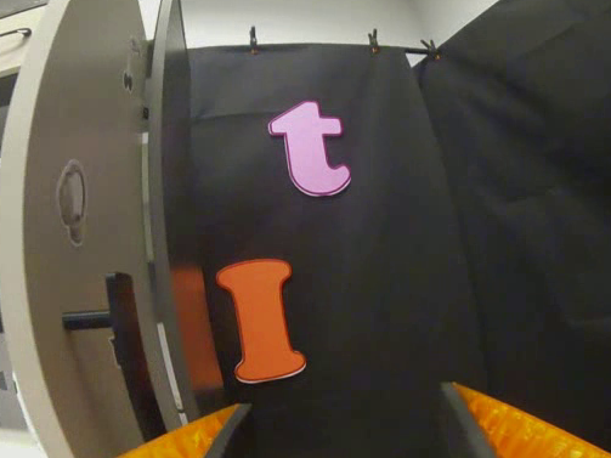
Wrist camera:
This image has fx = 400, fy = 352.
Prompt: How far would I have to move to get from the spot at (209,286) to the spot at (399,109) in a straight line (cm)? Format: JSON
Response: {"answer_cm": 74.0}

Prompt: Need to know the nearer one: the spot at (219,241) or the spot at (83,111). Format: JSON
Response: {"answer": "spot at (83,111)"}

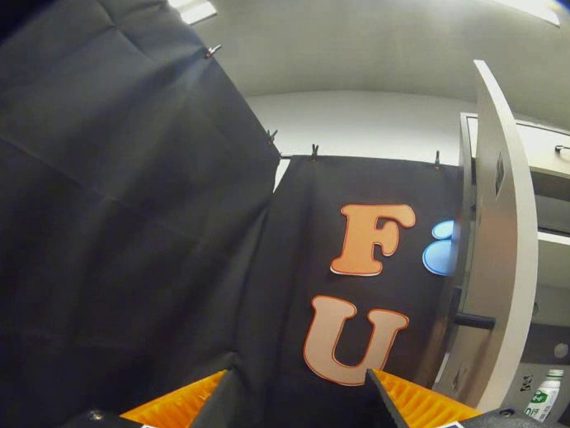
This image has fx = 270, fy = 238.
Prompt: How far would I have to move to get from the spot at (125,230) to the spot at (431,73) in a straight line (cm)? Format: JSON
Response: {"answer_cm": 227.2}

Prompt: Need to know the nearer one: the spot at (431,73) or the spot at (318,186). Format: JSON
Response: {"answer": "spot at (318,186)"}

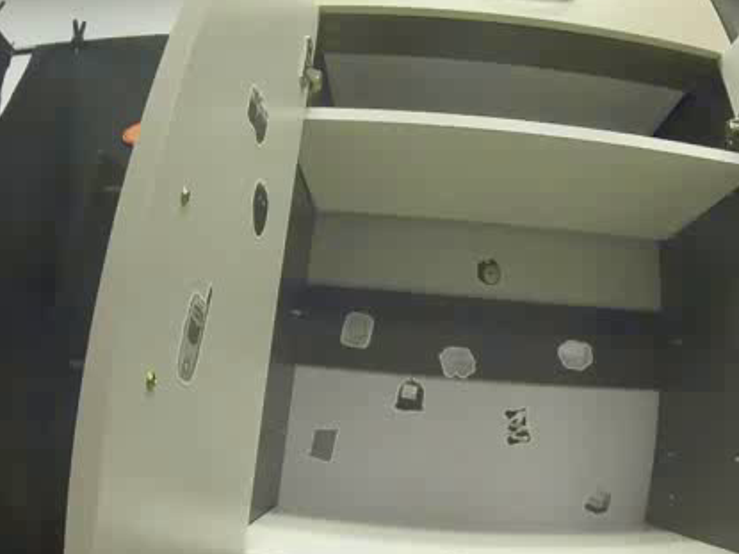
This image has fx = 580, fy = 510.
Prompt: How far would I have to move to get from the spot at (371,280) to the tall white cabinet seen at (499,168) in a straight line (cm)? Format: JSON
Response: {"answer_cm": 24.8}

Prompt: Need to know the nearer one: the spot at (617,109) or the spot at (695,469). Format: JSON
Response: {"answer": "spot at (695,469)"}

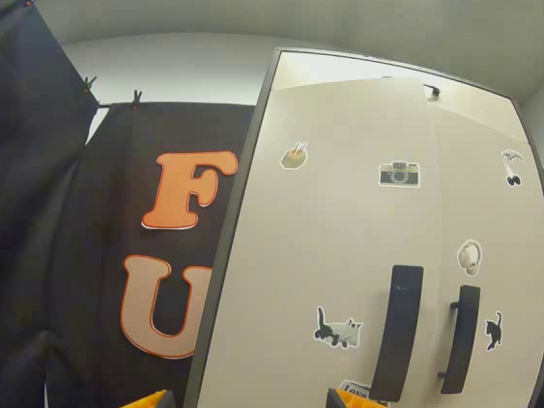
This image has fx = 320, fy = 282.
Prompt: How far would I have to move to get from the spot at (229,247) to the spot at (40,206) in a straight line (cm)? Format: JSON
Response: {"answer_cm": 72.1}

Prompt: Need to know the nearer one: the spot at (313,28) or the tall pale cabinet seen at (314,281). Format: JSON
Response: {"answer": "tall pale cabinet seen at (314,281)"}

